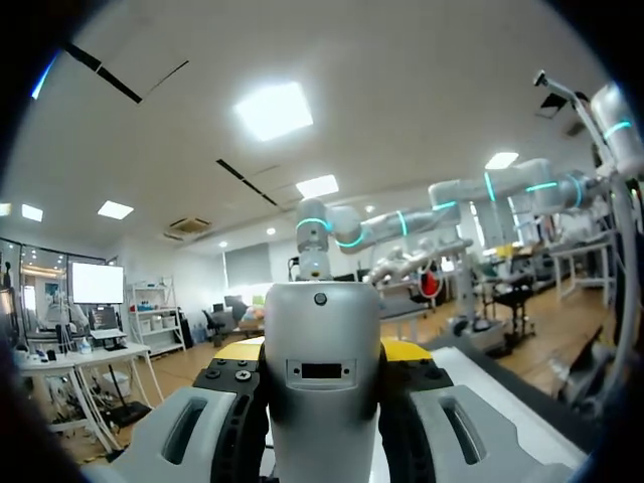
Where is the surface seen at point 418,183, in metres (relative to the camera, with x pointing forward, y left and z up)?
(3.867, -1.827, 1.309)

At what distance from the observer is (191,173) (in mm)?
2186

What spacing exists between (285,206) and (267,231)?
112.5 cm

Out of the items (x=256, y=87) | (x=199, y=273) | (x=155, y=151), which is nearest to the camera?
(x=256, y=87)

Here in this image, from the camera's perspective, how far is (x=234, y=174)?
2.515 meters

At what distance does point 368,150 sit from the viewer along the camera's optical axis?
8.617 ft

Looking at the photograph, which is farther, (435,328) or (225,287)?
(225,287)

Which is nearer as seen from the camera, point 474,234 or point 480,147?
point 480,147

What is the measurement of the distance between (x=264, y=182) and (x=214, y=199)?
2.903 ft

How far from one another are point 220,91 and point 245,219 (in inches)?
124.62

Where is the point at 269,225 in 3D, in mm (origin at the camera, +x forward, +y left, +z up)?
(4530, 1261, 502)

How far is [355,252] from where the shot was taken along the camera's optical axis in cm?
74.0

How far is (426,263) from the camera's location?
1576 mm

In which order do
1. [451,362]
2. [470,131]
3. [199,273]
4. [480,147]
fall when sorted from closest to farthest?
[451,362]
[470,131]
[480,147]
[199,273]

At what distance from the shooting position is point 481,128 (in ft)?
6.808

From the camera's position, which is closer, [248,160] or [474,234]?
[248,160]

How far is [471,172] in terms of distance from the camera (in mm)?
3543

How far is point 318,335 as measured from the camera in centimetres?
7.5

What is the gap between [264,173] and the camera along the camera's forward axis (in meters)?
2.711

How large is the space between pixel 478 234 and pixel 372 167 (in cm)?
340.7

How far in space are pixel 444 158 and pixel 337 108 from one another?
220.1cm

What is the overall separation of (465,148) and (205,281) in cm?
654.0

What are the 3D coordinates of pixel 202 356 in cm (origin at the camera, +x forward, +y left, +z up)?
(319.9, 237.6, -206.5)
